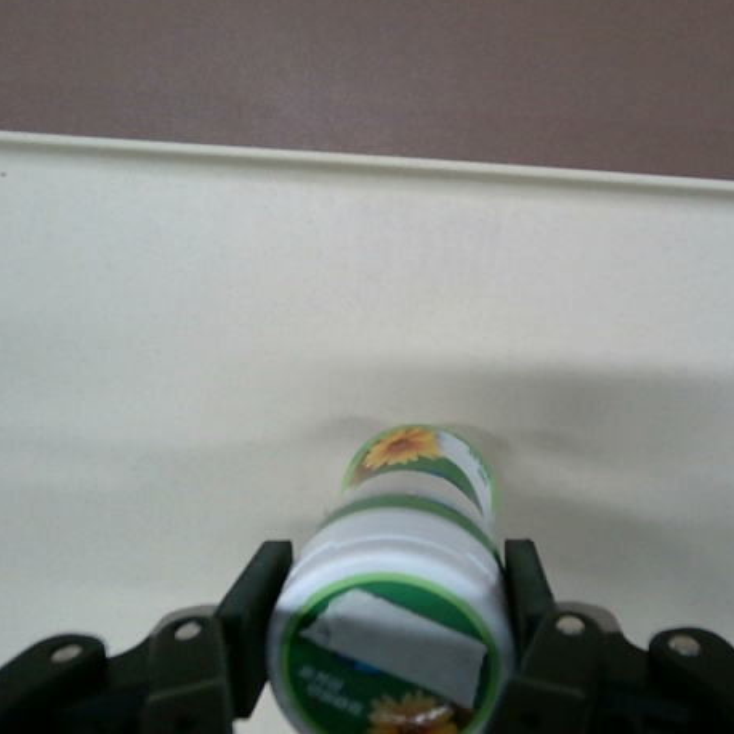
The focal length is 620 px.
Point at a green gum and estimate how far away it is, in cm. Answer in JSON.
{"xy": [396, 606], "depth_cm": 12.1}
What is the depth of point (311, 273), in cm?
22.6
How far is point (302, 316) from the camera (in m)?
0.23
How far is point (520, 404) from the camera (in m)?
0.23
